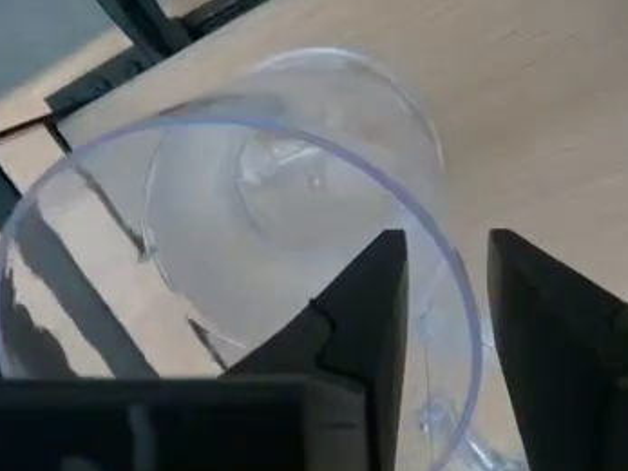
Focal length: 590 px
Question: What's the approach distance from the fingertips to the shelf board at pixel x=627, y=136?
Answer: Something like 4.6 cm.

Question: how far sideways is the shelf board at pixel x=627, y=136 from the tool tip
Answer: My estimate is 4.9 cm right.

